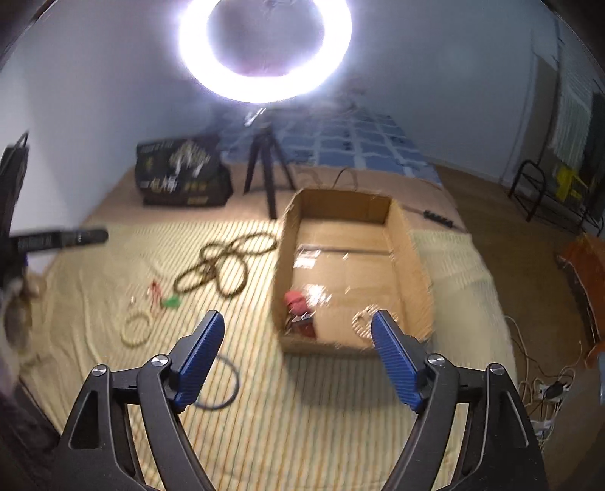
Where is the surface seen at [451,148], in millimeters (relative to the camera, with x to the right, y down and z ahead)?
(1168, -778, 1357)

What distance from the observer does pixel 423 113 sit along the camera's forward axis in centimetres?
123.9

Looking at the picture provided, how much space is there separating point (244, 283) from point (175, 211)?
271 mm

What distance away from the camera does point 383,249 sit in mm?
357

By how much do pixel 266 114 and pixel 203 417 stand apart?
44.8 cm

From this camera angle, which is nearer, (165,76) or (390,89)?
(165,76)

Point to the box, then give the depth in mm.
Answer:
[287,242], 319 mm

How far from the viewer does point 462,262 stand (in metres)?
0.336

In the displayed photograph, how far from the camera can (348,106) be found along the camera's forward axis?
3.131ft

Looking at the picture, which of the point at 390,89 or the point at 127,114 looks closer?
the point at 127,114

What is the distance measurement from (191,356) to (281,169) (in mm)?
569

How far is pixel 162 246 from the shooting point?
376mm

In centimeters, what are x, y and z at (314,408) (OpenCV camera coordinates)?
(1.8, 16.6, 20.5)

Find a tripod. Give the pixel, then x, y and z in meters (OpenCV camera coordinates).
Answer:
(265, 170), at (-0.058, -0.145, 0.398)

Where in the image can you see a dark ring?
(221, 385)

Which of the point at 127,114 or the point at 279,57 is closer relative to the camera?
the point at 279,57

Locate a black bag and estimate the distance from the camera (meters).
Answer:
(185,176), 0.423 meters

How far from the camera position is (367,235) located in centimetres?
37.9

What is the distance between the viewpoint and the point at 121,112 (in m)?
0.484

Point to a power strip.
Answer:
(544, 387)

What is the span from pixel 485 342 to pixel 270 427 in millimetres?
308

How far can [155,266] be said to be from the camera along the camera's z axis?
343mm
